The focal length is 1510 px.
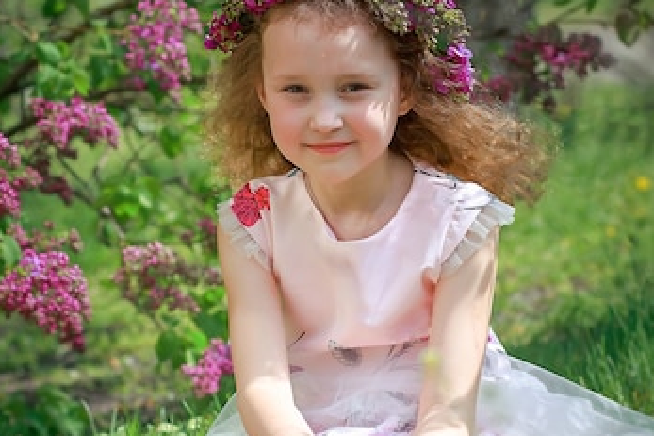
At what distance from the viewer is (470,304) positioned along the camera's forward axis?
2.61 metres

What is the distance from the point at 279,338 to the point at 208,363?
101 cm

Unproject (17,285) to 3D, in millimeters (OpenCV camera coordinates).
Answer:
(-713, 156, 3450)

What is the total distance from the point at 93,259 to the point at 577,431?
352 centimetres

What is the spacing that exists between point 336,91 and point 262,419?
0.57 meters

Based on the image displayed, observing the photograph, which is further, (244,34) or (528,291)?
(528,291)

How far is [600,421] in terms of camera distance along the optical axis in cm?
267

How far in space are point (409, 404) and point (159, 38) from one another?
138 cm

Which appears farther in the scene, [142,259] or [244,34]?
[142,259]

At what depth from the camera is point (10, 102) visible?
14.7 ft

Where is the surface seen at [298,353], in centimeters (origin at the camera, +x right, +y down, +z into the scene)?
(-5, 25, 276)

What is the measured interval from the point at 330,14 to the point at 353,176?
299mm

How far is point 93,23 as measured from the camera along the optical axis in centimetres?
385

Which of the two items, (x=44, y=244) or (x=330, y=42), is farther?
(x=44, y=244)

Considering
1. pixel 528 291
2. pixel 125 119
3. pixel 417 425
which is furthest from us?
pixel 528 291

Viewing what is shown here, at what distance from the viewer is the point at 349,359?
273 cm

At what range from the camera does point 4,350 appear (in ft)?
16.3

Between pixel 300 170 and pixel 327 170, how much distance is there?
242 millimetres

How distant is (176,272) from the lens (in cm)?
375

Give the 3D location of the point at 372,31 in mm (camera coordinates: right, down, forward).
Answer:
(77, -319, 2594)

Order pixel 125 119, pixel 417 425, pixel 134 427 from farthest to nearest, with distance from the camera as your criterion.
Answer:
pixel 125 119, pixel 134 427, pixel 417 425

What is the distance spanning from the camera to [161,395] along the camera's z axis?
4.36 metres

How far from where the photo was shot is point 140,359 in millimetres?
4865
